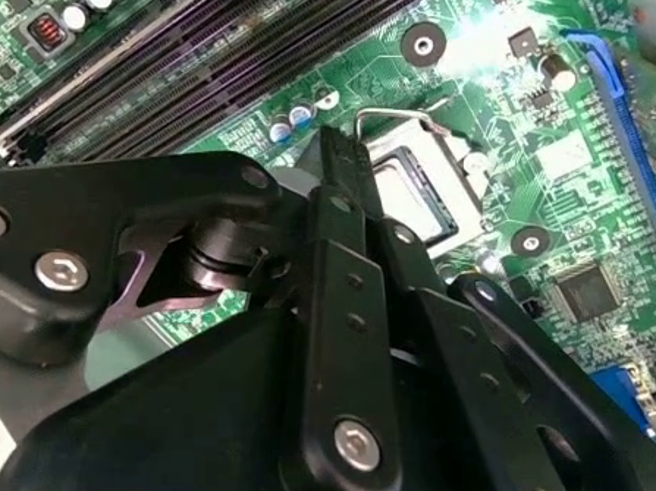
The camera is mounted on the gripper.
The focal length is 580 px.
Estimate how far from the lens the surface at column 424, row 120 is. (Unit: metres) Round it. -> Approximately 0.17 metres
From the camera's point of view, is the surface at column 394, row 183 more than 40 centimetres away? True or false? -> False
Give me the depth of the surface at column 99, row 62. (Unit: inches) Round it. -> Approximately 5 inches
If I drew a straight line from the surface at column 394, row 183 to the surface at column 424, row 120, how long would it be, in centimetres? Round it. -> Approximately 2 centimetres
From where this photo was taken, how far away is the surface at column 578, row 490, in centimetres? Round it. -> Approximately 10 centimetres
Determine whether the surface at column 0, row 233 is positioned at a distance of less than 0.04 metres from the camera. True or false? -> False
